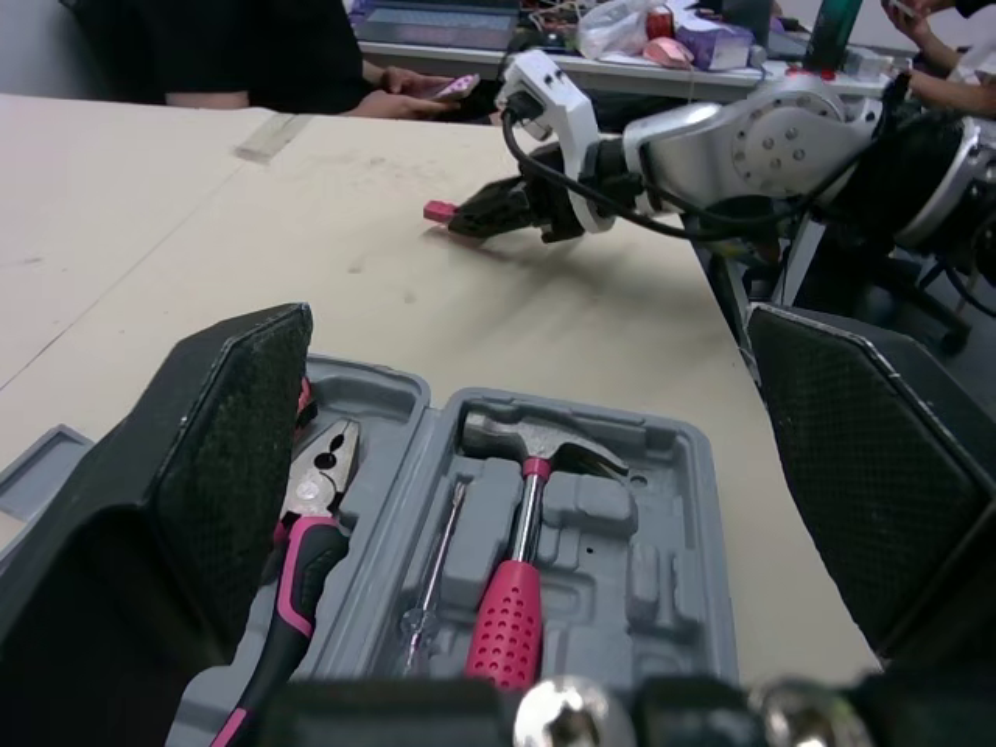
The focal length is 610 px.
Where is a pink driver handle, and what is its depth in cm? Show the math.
Position in the image: (506, 641)
Edges: (478, 617), (540, 632)
Size in the image = √((540 - 478)² + (632 - 617)²) = 64 px
Actual size ≈ 2.0 cm
Distance = focal length × actual size / size in the image = 610 × 2.0 / 64 = 19.1 cm
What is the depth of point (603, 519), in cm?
23.4
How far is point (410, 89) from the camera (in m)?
1.024
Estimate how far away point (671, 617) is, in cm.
20.5
